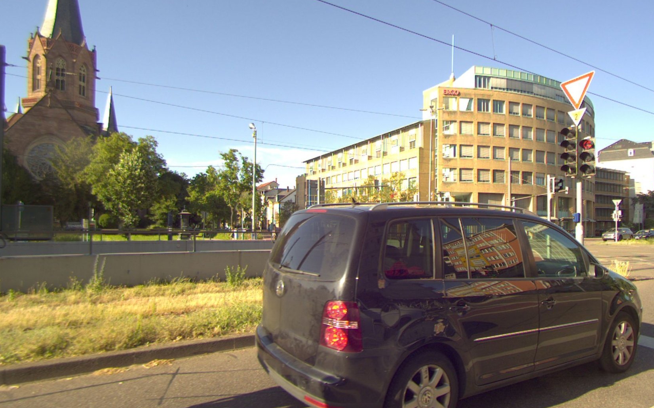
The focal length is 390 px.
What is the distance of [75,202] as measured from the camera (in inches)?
2324

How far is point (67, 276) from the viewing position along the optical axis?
303 inches

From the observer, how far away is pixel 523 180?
61383 mm

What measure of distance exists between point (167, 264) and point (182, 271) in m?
0.34

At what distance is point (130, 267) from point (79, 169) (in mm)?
54630

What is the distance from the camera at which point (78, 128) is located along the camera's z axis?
78241 millimetres

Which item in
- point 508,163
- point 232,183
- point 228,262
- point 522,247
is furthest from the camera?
point 508,163

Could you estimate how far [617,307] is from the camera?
12.9 ft

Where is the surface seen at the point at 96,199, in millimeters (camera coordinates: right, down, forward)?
(-34755, -667, 60449)

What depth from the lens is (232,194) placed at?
193 feet

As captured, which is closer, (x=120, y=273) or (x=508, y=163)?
(x=120, y=273)

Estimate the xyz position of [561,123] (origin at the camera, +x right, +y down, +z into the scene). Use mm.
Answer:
(5528, -1828, 9007)

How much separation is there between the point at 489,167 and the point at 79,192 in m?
62.3

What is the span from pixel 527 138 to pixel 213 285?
65.3 m

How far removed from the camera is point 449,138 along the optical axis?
5925cm

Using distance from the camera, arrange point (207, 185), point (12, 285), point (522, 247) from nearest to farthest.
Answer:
1. point (522, 247)
2. point (12, 285)
3. point (207, 185)

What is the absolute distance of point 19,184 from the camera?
55.3 m

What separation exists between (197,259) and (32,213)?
9.25 m

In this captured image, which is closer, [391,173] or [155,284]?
[155,284]

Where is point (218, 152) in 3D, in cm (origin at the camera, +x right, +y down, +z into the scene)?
(-1519, -687, 5581)

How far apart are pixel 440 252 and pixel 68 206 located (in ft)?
218

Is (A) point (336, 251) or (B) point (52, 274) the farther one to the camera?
(B) point (52, 274)

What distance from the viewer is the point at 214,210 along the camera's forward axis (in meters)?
64.8
